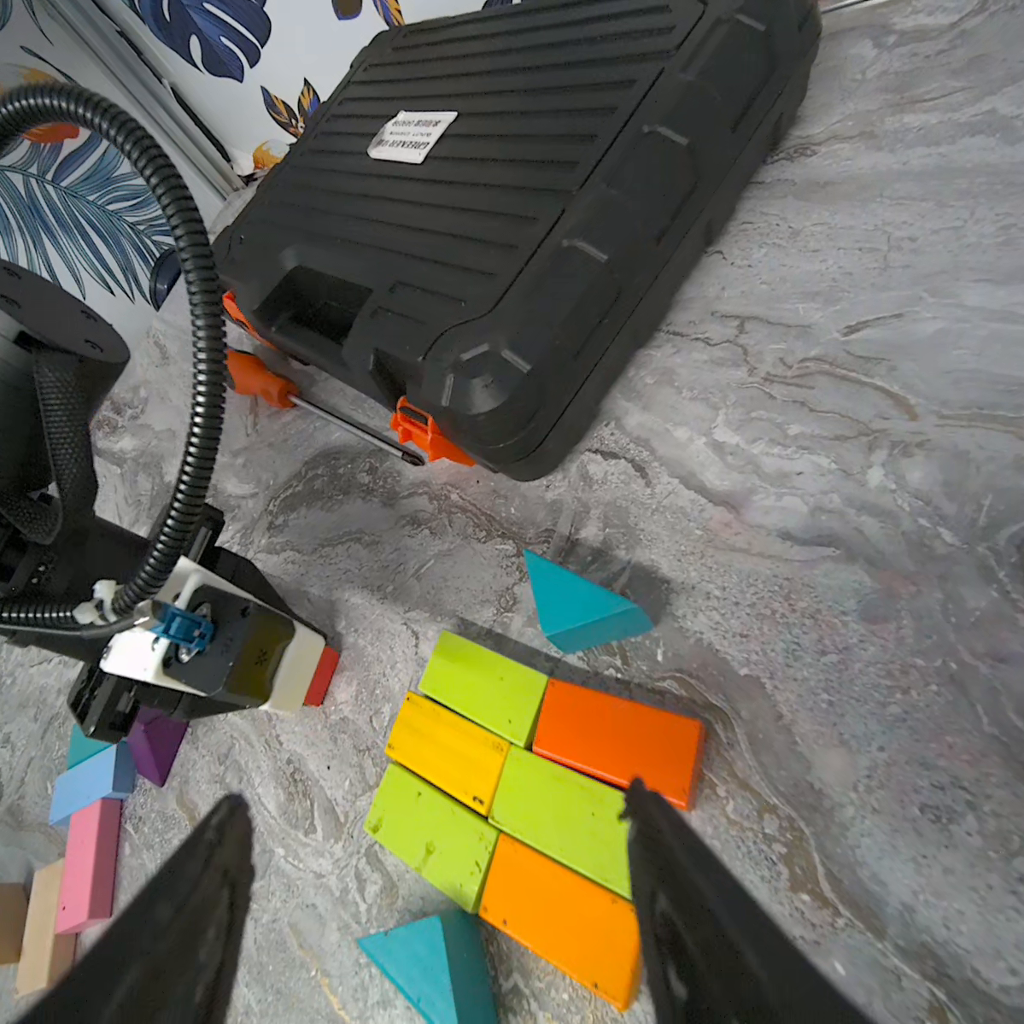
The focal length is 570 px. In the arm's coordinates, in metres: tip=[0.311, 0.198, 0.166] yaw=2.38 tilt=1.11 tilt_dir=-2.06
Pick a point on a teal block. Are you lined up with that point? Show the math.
Teal block: at (430, 954)
Spot straight below the gripper: (646, 870)
Error right in the picture ~ -0.076 m
Error up in the picture ~ -0.024 m
Picture right, in the arm's axes = (cos(yaw), sin(yaw)) = (cos(2.38), sin(2.38)) = (-0.724, 0.690)
Picture up, in the arm's axes = (-sin(yaw), cos(yaw)) = (-0.690, -0.724)
Move = error right * picture right + error up * picture up = -0.076 * (-0.724, 0.690) + (-0.024) * (-0.690, -0.724) = (0.072, -0.035) m
Goal = tip + move = (0.311, 0.198) + (0.072, -0.035) = (0.383, 0.163) m
Distance to move = sqrt(0.072**2 + (-0.035)**2) = 0.080 m
Lined up (within 0.02 m)? 0.080 >= 0.02, so no
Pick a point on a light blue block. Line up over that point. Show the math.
Light blue block: at (584, 616)
Spot straight below the gripper: (646, 870)
Error right in the picture ~ -0.003 m
Error up in the picture ~ 0.081 m
Picture right, in the arm's axes = (cos(yaw), sin(yaw)) = (cos(2.38), sin(2.38)) = (-0.724, 0.690)
Picture up, in the arm's axes = (-sin(yaw), cos(yaw)) = (-0.690, -0.724)
Move = error right * picture right + error up * picture up = -0.003 * (-0.724, 0.690) + 0.081 * (-0.690, -0.724) = (-0.054, -0.061) m
Goal = tip + move = (0.311, 0.198) + (-0.054, -0.061) = (0.257, 0.137) m
Distance to move = sqrt((-0.054)**2 + (-0.061)**2) = 0.081 m
Lined up to begin with (within 0.02 m)? 0.081 >= 0.02, so no
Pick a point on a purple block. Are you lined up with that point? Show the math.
Purple block: at (157, 737)
Spot straight below the gripper: (646, 870)
Error right in the picture ~ -0.276 m
Error up in the picture ~ 0.067 m
Picture right, in the arm's axes = (cos(yaw), sin(yaw)) = (cos(2.38), sin(2.38)) = (-0.724, 0.690)
Picture up, in the arm's axes = (-sin(yaw), cos(yaw)) = (-0.690, -0.724)
Move = error right * picture right + error up * picture up = -0.276 * (-0.724, 0.690) + 0.067 * (-0.690, -0.724) = (0.154, -0.239) m
Goal = tip + move = (0.311, 0.198) + (0.154, -0.239) = (0.465, -0.041) m
Distance to move = sqrt(0.154**2 + (-0.239)**2) = 0.284 m
Lined up (within 0.02 m)? 0.284 >= 0.02, so no
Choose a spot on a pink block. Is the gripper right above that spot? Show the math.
Pink block: at (95, 822)
Spot straight below the gripper: (646, 870)
Error right in the picture ~ -0.320 m
Error up in the picture ~ 0.025 m
Picture right, in the arm's axes = (cos(yaw), sin(yaw)) = (cos(2.38), sin(2.38)) = (-0.724, 0.690)
Picture up, in the arm's axes = (-sin(yaw), cos(yaw)) = (-0.690, -0.724)
Move = error right * picture right + error up * picture up = -0.320 * (-0.724, 0.690) + 0.025 * (-0.690, -0.724) = (0.214, -0.239) m
Goal = tip + move = (0.311, 0.198) + (0.214, -0.239) = (0.525, -0.041) m
Distance to move = sqrt(0.214**2 + (-0.239)**2) = 0.321 m
Lined up (within 0.02 m)? 0.321 >= 0.02, so no
